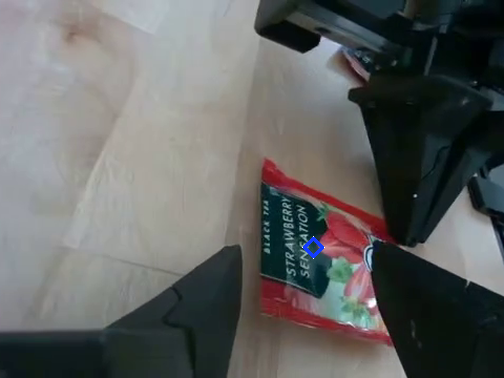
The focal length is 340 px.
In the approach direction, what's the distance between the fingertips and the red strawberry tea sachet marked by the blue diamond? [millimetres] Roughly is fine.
The red strawberry tea sachet marked by the blue diamond: 9 millimeters.
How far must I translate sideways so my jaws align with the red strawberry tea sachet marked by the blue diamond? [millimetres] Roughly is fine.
From here, 4 millimeters right.
